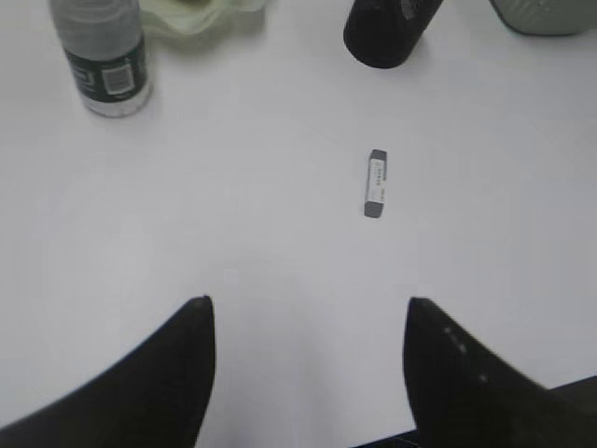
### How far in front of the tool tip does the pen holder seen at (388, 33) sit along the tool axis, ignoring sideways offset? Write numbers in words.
three hundred seventy-eight millimetres

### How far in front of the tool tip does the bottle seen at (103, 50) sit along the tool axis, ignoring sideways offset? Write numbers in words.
two hundred thirty-nine millimetres

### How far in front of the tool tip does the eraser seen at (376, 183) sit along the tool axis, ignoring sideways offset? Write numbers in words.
three hundred two millimetres

